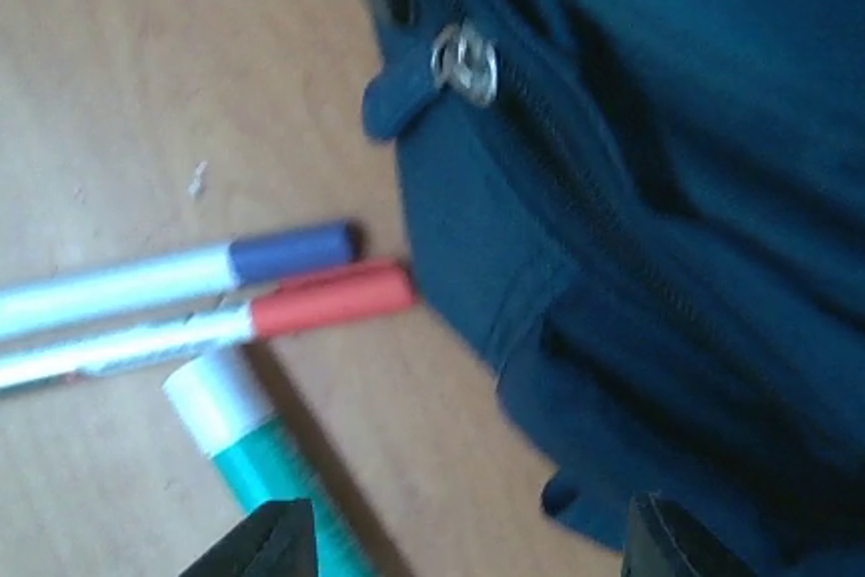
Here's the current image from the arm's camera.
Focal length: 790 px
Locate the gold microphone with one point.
I'd need a view that shows the gold microphone, and this one doesn't.
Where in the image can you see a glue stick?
(x=269, y=485)
